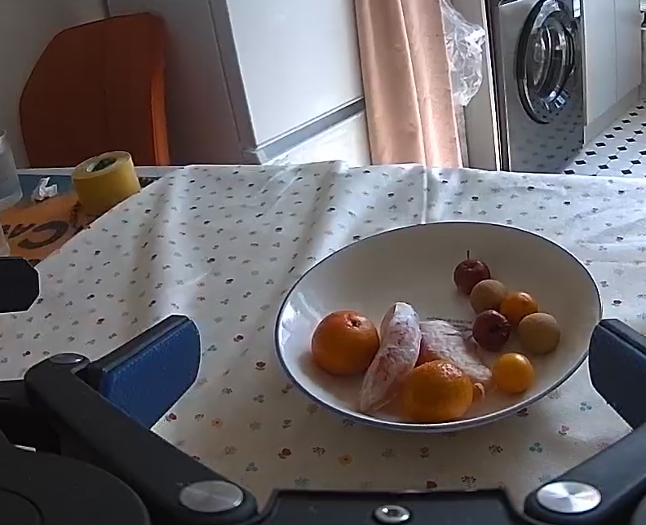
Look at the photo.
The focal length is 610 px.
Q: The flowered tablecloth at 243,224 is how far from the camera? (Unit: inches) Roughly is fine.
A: Around 24 inches.
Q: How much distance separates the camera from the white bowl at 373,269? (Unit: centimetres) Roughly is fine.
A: Around 46 centimetres.
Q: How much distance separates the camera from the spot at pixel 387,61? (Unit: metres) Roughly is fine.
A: Around 1.36 metres.
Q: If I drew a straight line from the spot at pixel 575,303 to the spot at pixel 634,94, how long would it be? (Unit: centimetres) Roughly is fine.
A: Around 264 centimetres.
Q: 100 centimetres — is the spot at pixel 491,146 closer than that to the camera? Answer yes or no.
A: No.
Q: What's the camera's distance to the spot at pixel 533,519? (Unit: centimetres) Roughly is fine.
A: Around 6 centimetres.
